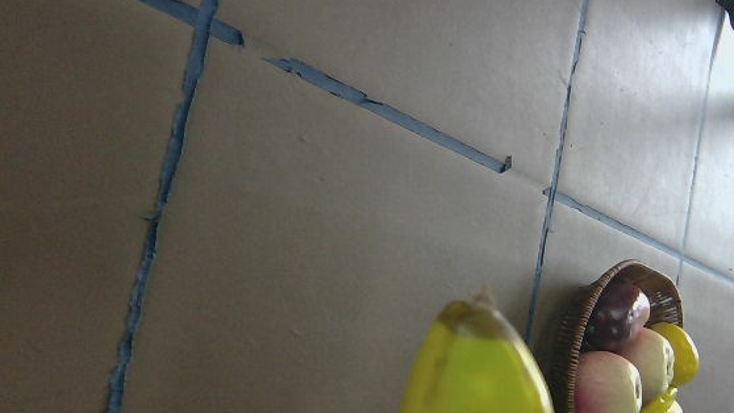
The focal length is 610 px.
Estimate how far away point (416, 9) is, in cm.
46.1
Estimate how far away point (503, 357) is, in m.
0.229
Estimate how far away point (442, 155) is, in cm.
49.5
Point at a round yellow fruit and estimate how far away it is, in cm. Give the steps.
Location: (688, 364)
Opposite edges: (666, 322), (690, 380)
Apparent size = √((690 - 666)² + (380 - 322)²) = 63 px
Real size ≈ 7.5 cm
Depth = focal length · real size / apparent size = 610 · 7.5 / 63 = 72.6 cm
